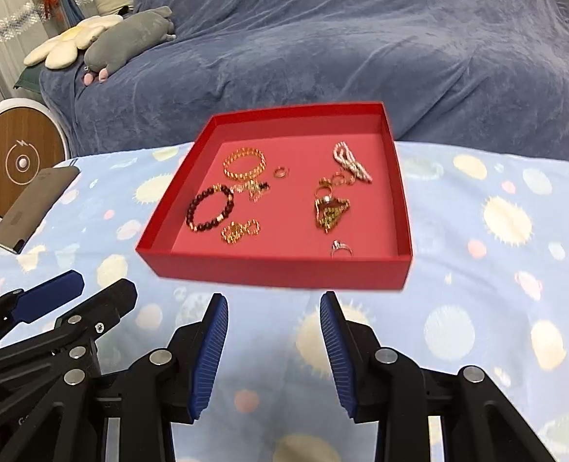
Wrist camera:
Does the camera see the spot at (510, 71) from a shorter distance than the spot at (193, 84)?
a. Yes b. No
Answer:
a
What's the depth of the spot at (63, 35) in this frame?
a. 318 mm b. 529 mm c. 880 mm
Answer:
c
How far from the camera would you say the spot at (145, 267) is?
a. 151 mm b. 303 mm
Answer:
b
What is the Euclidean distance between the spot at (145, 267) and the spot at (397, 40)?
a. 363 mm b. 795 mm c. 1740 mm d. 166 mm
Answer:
b
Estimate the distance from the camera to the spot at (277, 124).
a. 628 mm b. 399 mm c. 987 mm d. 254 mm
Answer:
b
